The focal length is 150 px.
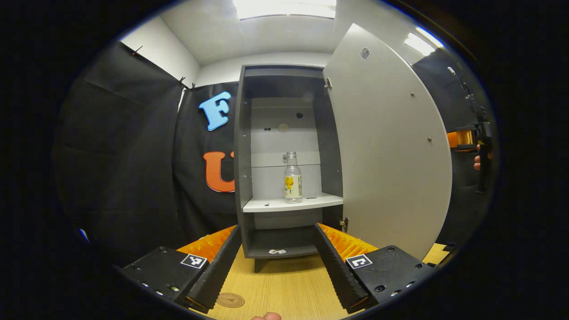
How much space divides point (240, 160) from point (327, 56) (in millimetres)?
2041

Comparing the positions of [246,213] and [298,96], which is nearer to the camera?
[246,213]

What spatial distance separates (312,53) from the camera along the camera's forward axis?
147.2 cm

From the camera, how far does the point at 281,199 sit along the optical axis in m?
0.573

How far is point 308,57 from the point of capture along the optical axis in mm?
1459

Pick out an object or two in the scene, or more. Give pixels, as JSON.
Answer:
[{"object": "round brown coaster", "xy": [230, 300]}, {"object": "grey cabinet", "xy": [241, 146]}, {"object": "clear bottle", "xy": [292, 178]}]

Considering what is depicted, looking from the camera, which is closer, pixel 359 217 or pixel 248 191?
pixel 359 217

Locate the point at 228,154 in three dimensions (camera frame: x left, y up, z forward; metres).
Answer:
(0.353, 0.043, 0.867)

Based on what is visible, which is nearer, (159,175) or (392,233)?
(392,233)

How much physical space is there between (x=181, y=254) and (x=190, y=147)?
986 millimetres

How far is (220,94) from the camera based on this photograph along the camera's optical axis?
37.55 inches

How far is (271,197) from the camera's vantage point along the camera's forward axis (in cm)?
66.3

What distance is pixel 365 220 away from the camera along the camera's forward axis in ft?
1.053

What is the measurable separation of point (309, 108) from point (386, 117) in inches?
21.31

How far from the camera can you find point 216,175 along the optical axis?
83.6 cm

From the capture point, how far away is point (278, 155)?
2.265ft

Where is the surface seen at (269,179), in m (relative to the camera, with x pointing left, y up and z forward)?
(0.071, -0.102, 0.676)

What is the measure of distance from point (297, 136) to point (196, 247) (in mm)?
679
